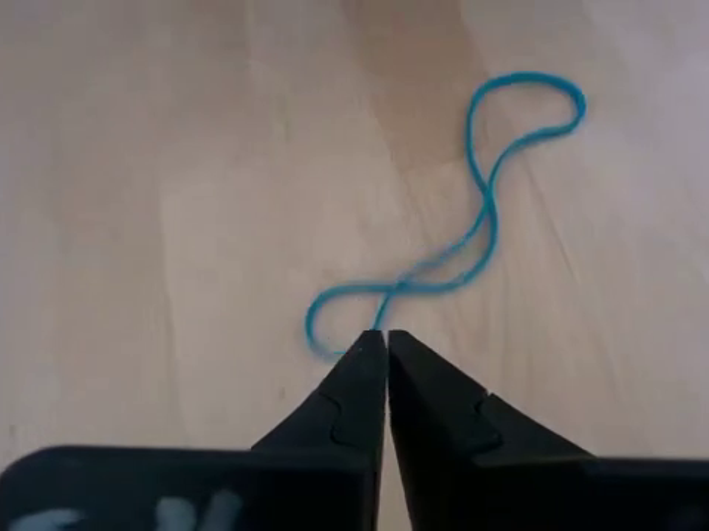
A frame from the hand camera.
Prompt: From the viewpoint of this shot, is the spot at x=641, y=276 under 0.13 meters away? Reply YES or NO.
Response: NO

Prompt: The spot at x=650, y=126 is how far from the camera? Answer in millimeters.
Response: 181 millimeters

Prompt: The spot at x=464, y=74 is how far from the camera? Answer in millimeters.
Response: 198 millimeters

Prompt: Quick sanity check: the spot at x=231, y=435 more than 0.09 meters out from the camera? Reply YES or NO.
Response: YES

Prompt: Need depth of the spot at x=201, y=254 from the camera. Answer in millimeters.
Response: 182 millimeters

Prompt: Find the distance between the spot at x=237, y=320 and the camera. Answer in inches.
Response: 6.7 inches

